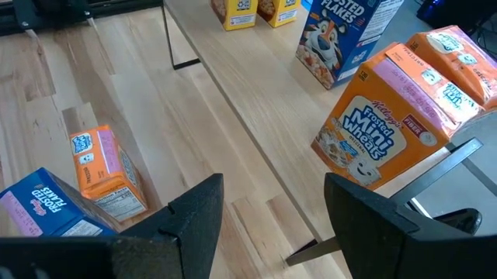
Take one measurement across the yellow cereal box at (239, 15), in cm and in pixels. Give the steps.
True span: about 5.3 cm
Endpoints: (217, 15), (255, 15)
Span in the image = 255 - 217 = 38 px
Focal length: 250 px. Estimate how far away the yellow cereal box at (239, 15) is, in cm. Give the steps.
Depth = focal length * true span / span in the image = 250 * 5.3 / 38 = 34.9 cm
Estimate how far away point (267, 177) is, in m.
0.403
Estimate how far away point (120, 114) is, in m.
0.427
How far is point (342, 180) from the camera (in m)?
0.095
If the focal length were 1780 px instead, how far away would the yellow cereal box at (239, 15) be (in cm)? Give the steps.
Depth = focal length * true span / span in the image = 1780 * 5.3 / 38 = 248.3 cm
